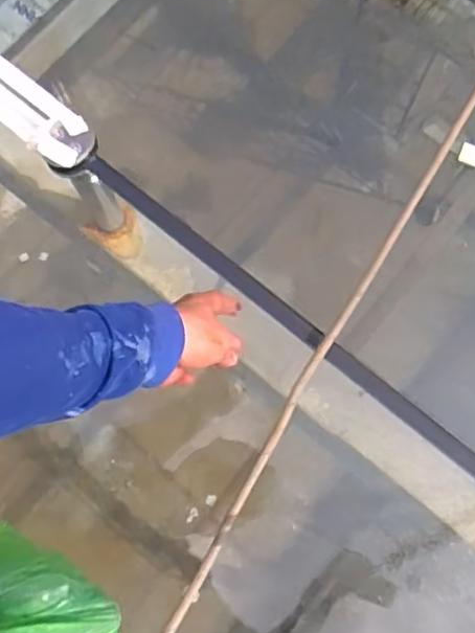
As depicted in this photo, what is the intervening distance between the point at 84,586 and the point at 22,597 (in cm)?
6.3

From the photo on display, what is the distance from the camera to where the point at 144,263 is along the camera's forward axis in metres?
1.129

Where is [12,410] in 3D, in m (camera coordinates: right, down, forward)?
(-0.129, 0.054, 0.373)

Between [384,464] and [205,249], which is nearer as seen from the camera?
[205,249]

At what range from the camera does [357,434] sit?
1059 mm

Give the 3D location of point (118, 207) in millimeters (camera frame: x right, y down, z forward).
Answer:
(-197, -181, 1085)

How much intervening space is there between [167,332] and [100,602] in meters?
0.377

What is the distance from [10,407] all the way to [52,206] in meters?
0.882

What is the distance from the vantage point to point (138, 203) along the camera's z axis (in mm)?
874

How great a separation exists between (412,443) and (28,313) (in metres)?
0.784

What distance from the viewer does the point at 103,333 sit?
1.463 ft

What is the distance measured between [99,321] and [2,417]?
0.104 meters

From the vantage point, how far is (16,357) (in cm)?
36.9

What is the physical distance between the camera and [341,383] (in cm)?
105.3

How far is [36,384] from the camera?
1.255 feet

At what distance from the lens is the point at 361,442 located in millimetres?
1060

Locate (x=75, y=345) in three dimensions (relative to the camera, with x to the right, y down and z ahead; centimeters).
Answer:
(-10.4, 1.9, 41.9)

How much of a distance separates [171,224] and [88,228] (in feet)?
0.937

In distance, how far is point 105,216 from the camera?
1.097 metres
